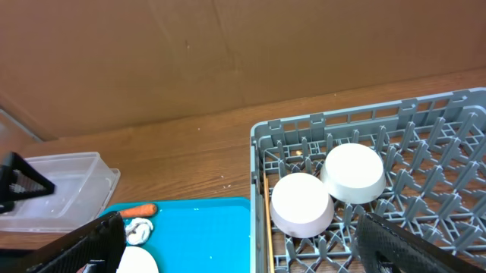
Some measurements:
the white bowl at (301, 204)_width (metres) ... 0.11
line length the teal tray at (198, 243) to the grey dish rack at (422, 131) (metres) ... 0.55
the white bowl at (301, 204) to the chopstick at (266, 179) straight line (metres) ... 0.15
